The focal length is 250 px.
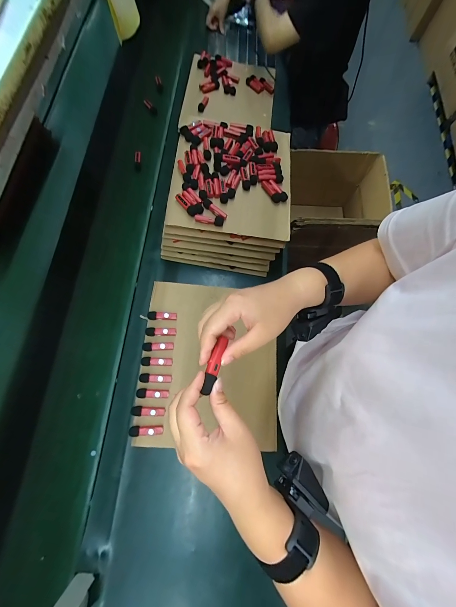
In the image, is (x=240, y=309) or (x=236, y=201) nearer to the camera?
(x=240, y=309)

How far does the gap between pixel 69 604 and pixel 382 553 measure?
1.750 feet

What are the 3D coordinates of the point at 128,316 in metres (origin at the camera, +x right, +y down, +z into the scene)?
(-0.257, 0.033, 0.639)

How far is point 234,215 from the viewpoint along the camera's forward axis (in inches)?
23.17

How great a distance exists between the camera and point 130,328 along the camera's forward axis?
632mm

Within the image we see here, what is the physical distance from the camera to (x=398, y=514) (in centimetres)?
17.3

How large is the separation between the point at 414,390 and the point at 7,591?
77.4 cm

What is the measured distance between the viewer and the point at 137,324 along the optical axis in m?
0.641

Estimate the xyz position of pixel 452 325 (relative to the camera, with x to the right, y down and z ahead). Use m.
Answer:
(0.171, 0.017, 0.188)

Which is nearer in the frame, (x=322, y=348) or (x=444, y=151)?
(x=322, y=348)

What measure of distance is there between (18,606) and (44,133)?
1.142m

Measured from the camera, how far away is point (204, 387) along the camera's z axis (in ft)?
0.864

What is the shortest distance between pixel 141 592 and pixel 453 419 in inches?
26.36

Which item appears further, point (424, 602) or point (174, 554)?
point (174, 554)

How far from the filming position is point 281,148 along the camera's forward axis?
66.6 centimetres

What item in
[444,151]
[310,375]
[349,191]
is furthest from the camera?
[444,151]

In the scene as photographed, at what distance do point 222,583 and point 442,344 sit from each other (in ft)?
2.166

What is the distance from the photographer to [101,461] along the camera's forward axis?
0.523 metres

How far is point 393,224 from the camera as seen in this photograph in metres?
0.302

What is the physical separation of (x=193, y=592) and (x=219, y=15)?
1.724 m

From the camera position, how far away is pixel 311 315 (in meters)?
0.330

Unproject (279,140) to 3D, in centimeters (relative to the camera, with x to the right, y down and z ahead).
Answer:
(13.9, -44.5, 67.2)

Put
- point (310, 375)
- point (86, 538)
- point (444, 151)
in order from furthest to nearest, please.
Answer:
point (444, 151)
point (86, 538)
point (310, 375)
